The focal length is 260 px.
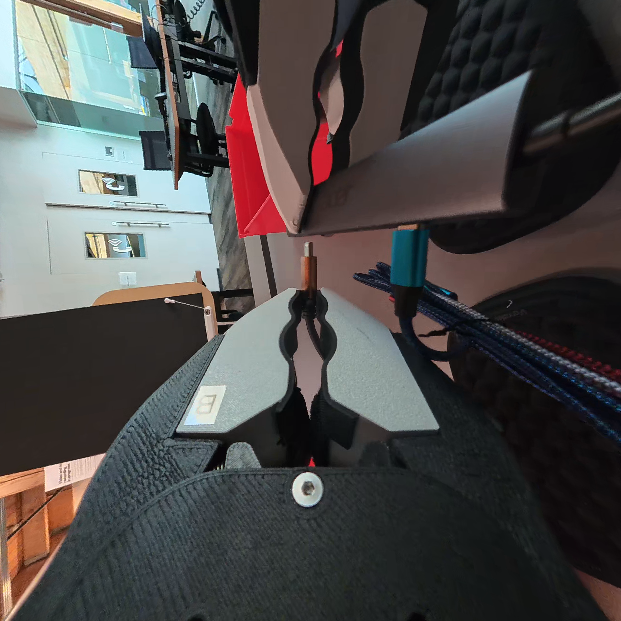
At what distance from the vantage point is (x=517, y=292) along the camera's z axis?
0.184 metres

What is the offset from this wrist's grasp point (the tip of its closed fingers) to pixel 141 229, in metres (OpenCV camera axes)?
(-2.913, -1.382, 4.349)

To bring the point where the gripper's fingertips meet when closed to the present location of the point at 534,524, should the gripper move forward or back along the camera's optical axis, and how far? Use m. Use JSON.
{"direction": "back", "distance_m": 0.095}

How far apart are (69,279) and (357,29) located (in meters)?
5.287

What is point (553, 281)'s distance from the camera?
16.9cm

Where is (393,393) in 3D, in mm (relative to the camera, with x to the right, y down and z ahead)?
(23, 23, 73)

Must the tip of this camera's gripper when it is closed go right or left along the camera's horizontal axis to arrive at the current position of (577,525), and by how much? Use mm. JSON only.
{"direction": "right", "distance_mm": 169}

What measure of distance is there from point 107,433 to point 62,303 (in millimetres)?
4654

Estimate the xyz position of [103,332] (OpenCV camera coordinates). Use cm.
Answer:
(-41.6, 4.3, 52.3)

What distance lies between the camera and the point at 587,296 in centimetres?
15.1

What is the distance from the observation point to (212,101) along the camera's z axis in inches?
152.56

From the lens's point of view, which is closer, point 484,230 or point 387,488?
point 387,488

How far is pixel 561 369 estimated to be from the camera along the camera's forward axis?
7.6 centimetres

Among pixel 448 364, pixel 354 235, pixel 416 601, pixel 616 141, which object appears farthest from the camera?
pixel 354 235

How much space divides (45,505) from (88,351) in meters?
6.446

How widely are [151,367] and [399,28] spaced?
0.601 metres

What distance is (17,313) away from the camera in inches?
141.62

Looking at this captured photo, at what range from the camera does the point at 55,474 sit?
2.005 metres

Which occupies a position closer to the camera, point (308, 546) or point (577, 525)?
point (308, 546)

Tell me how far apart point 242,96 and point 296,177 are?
448 millimetres

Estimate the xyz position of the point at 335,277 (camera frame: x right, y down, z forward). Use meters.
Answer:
(0.039, -0.051, 0.404)

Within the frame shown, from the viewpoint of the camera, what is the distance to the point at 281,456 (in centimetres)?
24.5

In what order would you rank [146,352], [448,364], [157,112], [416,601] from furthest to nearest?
[157,112], [146,352], [448,364], [416,601]

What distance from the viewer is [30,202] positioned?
388.1 cm

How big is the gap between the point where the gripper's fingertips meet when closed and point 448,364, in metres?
0.184

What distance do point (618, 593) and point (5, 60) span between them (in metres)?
6.633

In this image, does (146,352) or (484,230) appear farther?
(146,352)
